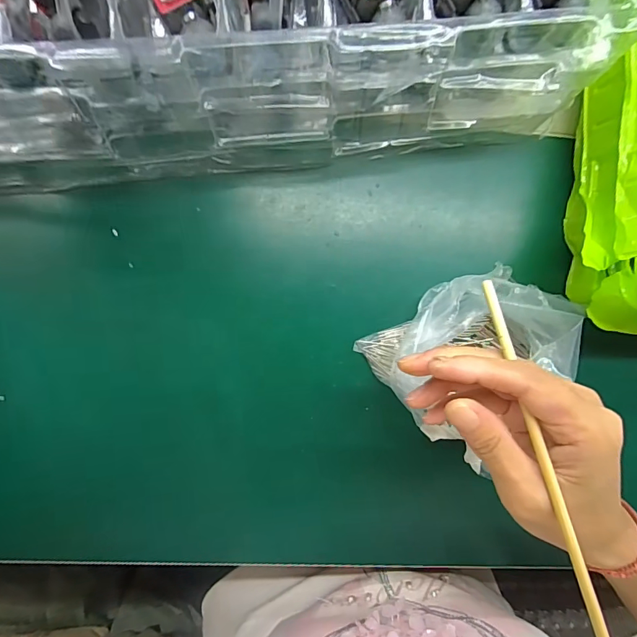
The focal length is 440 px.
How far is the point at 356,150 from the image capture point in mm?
289

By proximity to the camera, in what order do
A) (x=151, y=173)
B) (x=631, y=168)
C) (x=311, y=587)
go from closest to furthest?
(x=631, y=168) → (x=151, y=173) → (x=311, y=587)

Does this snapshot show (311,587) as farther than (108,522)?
Yes

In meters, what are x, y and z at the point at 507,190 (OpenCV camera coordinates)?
(0.126, -0.082, 0.300)

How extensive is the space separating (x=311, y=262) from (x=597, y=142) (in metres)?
0.186

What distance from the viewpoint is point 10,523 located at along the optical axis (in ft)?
0.961

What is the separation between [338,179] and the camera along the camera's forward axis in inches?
11.65

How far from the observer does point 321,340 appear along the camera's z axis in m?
0.292

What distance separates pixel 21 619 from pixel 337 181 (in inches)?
42.67

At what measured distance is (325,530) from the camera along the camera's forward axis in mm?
334

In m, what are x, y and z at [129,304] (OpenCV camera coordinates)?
(-0.121, -0.006, 0.294)

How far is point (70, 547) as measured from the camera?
29.8 centimetres

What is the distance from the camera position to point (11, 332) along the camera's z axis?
0.945 ft

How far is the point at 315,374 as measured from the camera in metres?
0.293

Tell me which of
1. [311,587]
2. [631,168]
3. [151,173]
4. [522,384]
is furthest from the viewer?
[311,587]

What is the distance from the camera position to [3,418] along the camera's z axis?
0.945 ft

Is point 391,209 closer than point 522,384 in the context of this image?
No

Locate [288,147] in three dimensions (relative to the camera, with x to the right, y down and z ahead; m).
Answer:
(-0.017, -0.097, 0.278)

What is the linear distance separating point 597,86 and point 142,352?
32.4 centimetres

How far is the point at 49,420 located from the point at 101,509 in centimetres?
7.2

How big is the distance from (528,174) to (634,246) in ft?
0.295

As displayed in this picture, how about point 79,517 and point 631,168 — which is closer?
point 631,168

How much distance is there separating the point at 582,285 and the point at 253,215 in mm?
216
